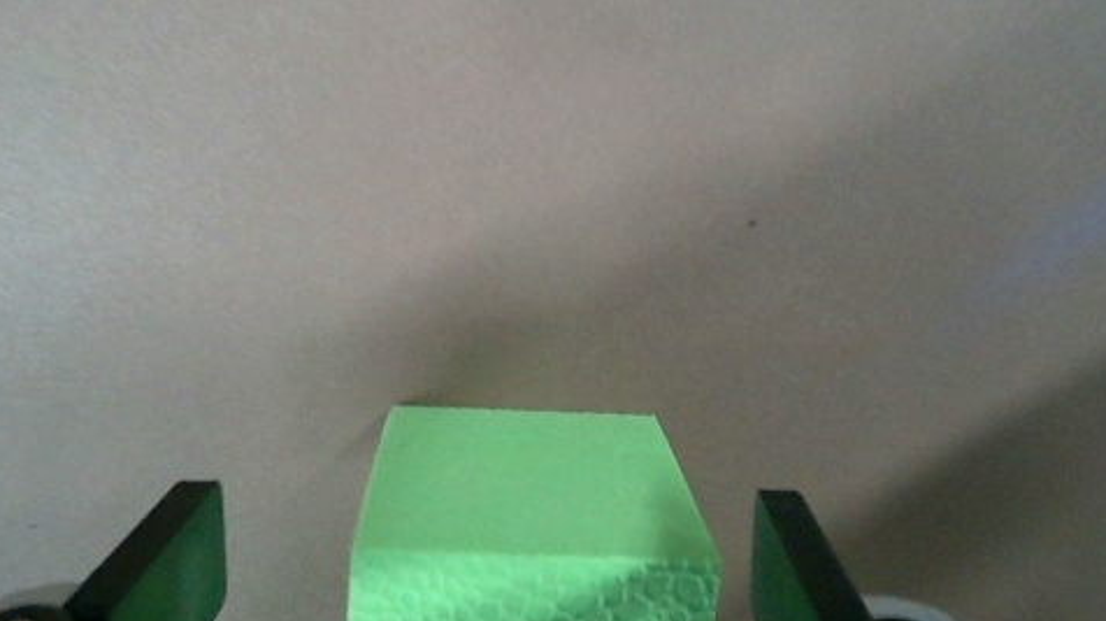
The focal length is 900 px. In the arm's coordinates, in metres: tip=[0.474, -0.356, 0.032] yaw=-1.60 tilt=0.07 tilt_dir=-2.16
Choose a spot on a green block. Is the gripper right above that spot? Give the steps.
Green block: pixel (535, 584)
Going straight down, the gripper lands at: (489, 534)
Offset right in the image ≈ 0.007 m
Offset up in the image ≈ 0.003 m
Image right, in the arm's axes = (cos(yaw), sin(yaw)) = (cos(-1.60), sin(-1.60)) = (-0.029, -1.000)
Image up, in the arm's axes = (-sin(yaw), cos(yaw)) = (1.000, -0.029)
Move = offset right · image right + offset up · image up = 0.007 · (-0.029, -1.000) + 0.003 · (1.000, -0.029) = (0.003, -0.007) m
New position = tip + move = (0.474, -0.356) + (0.003, -0.007) = (0.477, -0.363) m
Distance to move = √(0.003² + (-0.007)²) = 0.008 m
Lined up (within 0.02 m)? 0.008 < 0.02, so yes
